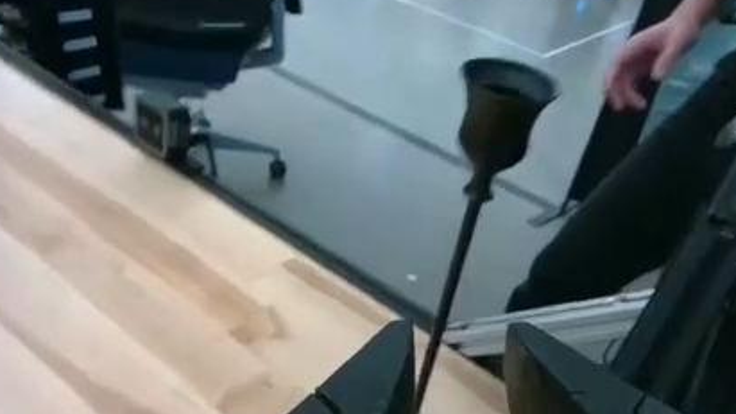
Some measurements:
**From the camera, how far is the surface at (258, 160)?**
177.7 cm

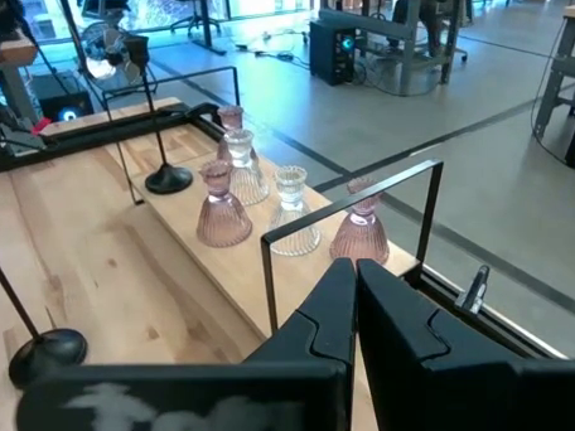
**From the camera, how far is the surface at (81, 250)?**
57.5 cm

